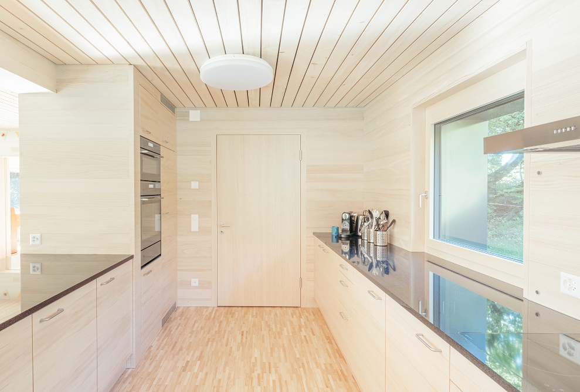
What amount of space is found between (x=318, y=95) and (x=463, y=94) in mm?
1521

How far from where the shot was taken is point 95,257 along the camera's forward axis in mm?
2291

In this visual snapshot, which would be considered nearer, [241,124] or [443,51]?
[443,51]

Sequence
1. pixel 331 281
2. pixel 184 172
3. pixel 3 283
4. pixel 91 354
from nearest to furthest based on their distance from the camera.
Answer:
1. pixel 3 283
2. pixel 91 354
3. pixel 331 281
4. pixel 184 172

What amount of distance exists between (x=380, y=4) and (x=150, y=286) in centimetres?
270

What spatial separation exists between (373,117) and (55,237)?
3.02 meters

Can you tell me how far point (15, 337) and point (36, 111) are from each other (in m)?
1.82

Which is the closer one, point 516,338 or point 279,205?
point 516,338

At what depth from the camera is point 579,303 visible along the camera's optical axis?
1161 mm

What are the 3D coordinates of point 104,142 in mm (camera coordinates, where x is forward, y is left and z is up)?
(2402, 1390, 403)

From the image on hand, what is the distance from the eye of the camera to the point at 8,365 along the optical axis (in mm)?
1203

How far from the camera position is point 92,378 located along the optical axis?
182cm

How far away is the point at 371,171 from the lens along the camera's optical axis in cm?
344

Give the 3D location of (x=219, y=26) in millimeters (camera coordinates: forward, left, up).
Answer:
(1796, 398, 952)

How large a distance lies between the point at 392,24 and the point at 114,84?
6.52 feet

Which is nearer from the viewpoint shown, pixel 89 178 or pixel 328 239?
pixel 89 178

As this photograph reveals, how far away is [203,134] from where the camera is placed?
12.1ft

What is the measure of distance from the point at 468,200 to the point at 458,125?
512 mm

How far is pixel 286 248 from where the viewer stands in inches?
147

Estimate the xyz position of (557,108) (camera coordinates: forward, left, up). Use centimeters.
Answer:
(125, -104, 34)

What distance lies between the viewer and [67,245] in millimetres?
2398

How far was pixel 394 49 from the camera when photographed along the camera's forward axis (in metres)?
2.10

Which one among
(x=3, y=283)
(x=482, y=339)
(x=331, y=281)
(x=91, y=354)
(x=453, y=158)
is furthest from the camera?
(x=331, y=281)
